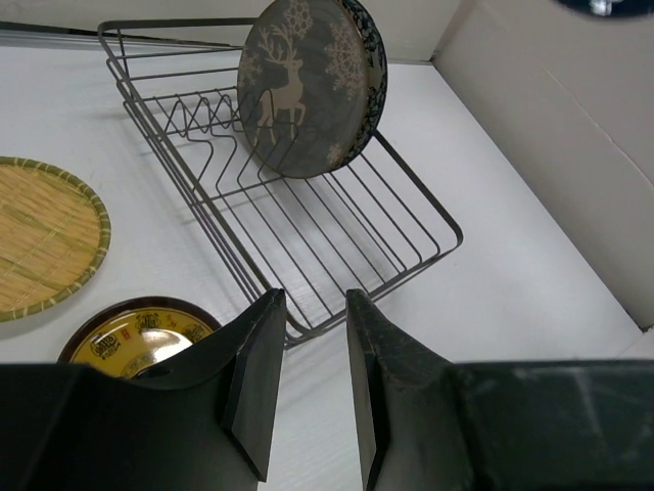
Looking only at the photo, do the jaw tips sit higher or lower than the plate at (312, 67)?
lower
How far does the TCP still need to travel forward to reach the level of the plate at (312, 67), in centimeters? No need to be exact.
~38 cm
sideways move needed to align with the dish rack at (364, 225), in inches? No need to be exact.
right 2 in
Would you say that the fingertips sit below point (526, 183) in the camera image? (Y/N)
Y
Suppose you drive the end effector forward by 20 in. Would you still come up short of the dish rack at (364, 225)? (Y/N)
N
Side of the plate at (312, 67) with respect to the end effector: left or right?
left
